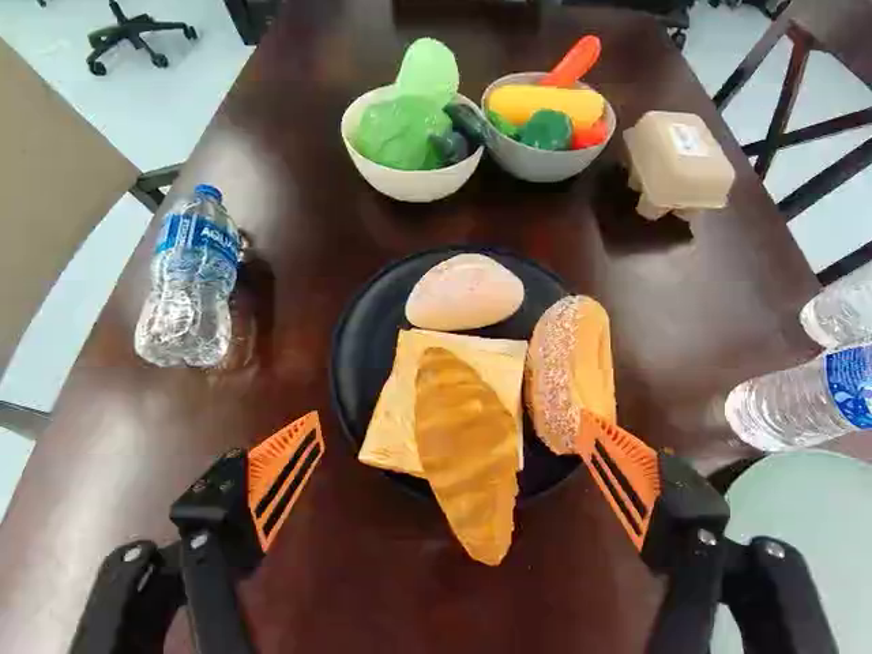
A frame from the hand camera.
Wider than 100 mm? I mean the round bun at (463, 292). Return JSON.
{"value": false}
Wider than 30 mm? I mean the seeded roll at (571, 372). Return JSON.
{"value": true}
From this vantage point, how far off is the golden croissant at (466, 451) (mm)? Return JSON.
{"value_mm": 197}
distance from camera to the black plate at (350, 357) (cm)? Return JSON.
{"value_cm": 29.5}
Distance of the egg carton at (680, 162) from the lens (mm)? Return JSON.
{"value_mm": 360}
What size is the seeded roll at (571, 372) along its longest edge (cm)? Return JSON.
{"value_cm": 12.5}
